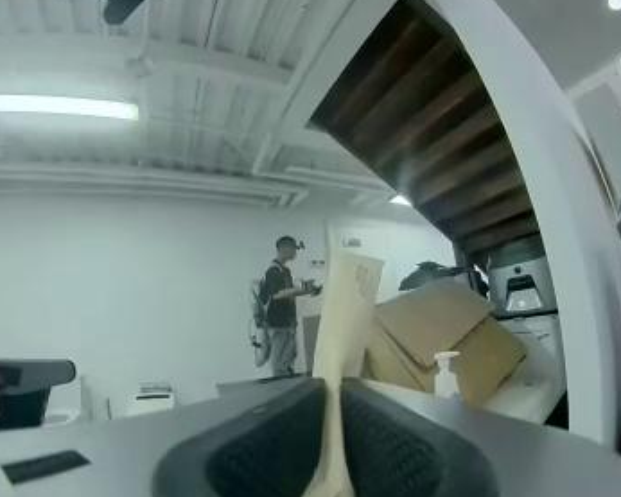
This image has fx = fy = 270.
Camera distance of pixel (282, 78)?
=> Seen from the camera, pixel (282, 78) lies at a depth of 6.0 feet.
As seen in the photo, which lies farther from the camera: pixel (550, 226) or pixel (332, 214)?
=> Seen from the camera, of pixel (550, 226) and pixel (332, 214) the further one is pixel (332, 214).
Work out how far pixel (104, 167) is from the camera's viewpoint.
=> From where the picture was taken, pixel (104, 167) is about 7.8 feet away.
